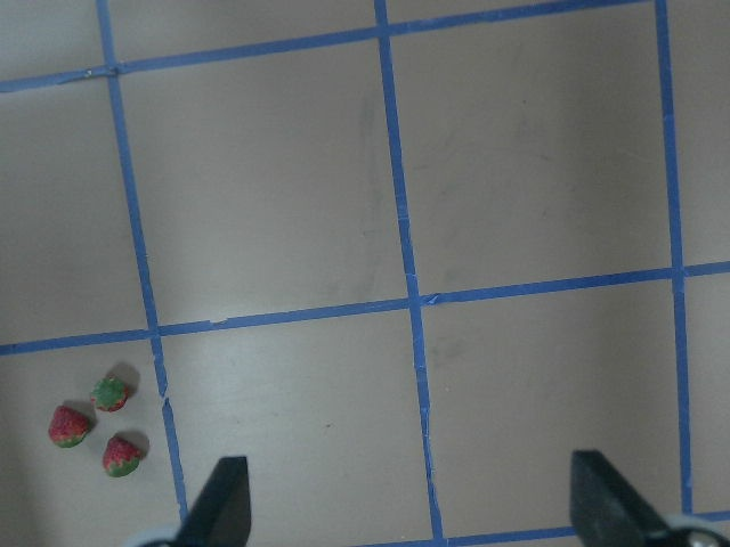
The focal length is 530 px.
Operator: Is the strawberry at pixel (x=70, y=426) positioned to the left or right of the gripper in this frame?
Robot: Left.
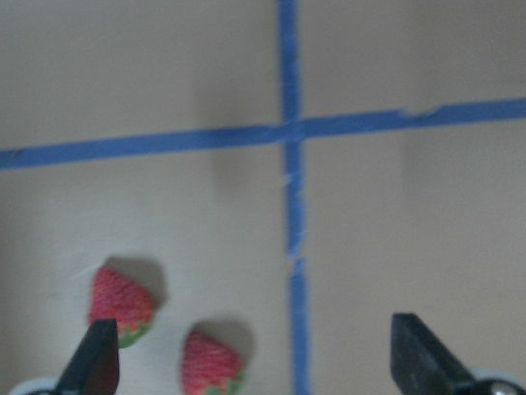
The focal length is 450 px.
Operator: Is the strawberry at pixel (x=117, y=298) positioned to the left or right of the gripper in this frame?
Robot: Left.
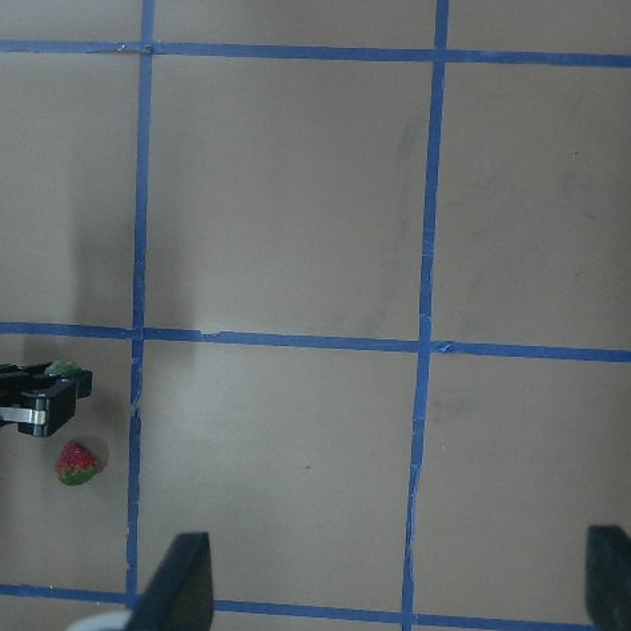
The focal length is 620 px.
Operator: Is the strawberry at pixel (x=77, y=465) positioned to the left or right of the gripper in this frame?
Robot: Left.
